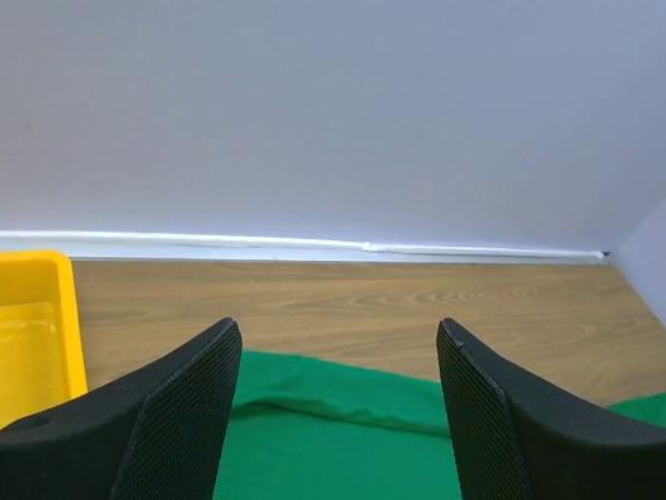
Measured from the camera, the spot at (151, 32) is 17.3 inches away.
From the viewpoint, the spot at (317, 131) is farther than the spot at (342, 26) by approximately 3.4 inches.
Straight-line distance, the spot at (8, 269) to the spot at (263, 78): 11.4 inches.
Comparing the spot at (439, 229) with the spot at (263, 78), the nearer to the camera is the spot at (263, 78).
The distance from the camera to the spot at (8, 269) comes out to 17.4 inches.
